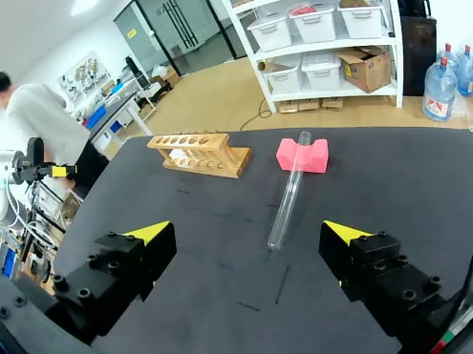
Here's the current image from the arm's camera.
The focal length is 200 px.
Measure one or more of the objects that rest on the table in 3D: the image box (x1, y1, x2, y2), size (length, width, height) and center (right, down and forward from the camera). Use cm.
- pink test tube holder: [276, 138, 329, 173], [8.3, 4.0, 4.1], [11.5, -3.3, 32.6] cm

